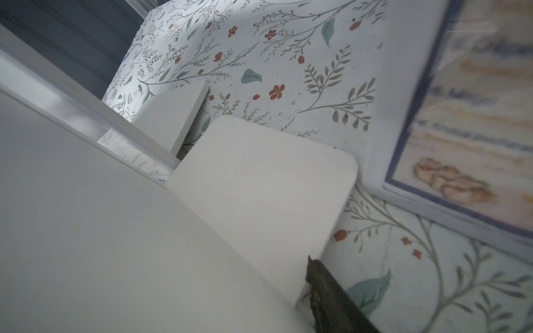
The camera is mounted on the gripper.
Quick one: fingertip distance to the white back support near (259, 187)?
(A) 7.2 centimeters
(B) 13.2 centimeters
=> (A)
